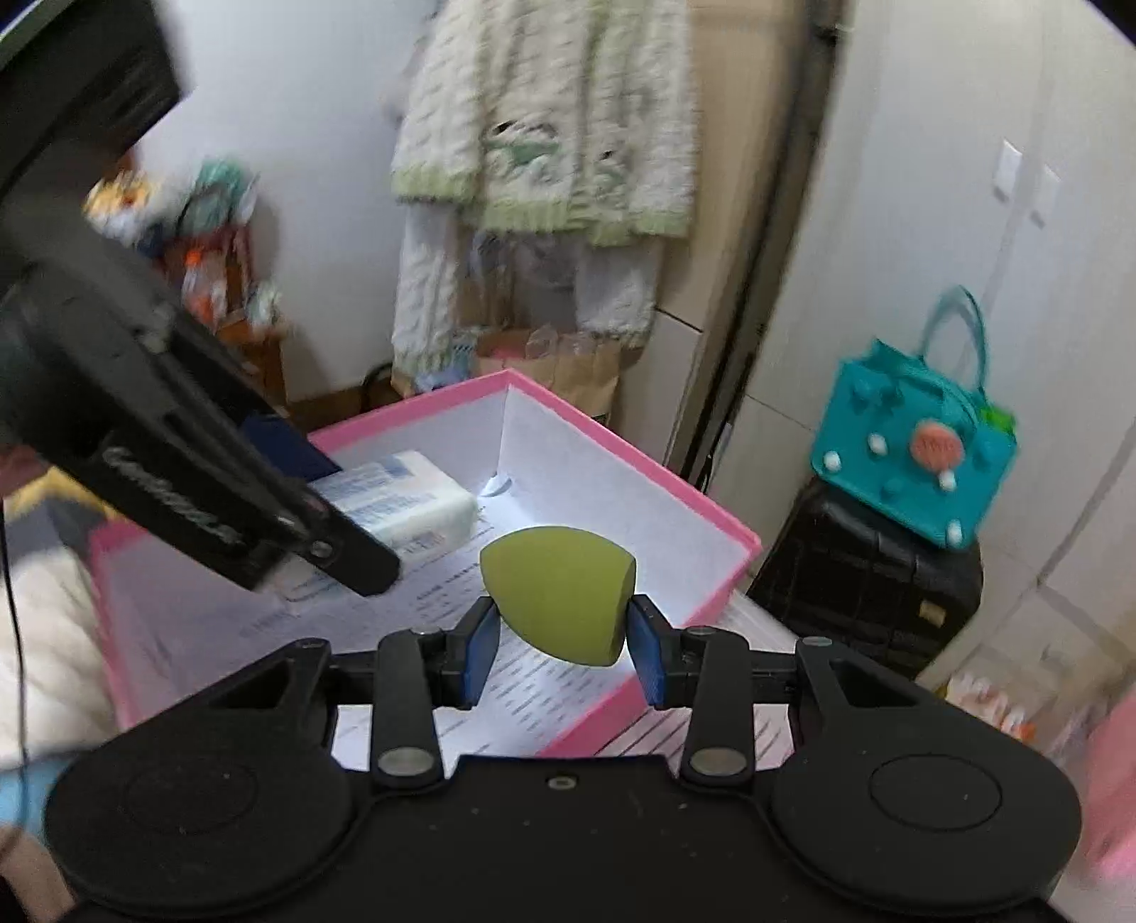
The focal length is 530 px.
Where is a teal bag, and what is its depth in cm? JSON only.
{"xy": [921, 446], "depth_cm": 60.9}
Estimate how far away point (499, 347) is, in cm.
119.2
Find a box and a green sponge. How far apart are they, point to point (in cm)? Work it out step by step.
Box: pixel (534, 463), depth ≈ 37.9 cm
Green sponge: pixel (561, 584), depth ≈ 14.1 cm
Offset across the image ≈ 4.9 cm
Depth offset = 37.9 - 14.1 = 23.8 cm
Distance = √(offset across the image² + depth offset²) = √(4.9² + 23.8²) = 24.3 cm
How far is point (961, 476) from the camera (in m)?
0.602
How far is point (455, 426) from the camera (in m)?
0.352
